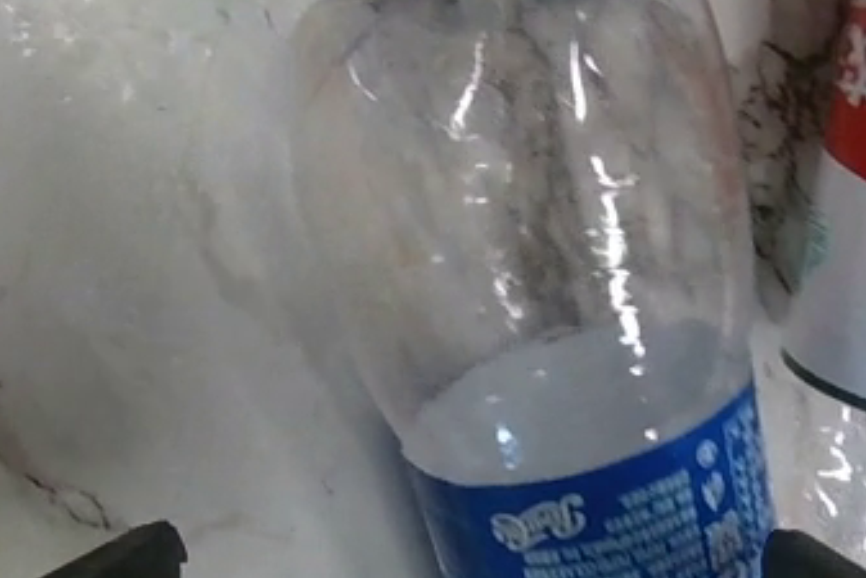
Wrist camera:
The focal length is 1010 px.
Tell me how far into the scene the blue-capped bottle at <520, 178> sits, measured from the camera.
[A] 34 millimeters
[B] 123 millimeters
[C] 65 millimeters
B
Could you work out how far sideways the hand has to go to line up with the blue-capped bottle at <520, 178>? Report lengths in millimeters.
Right 7 millimeters.
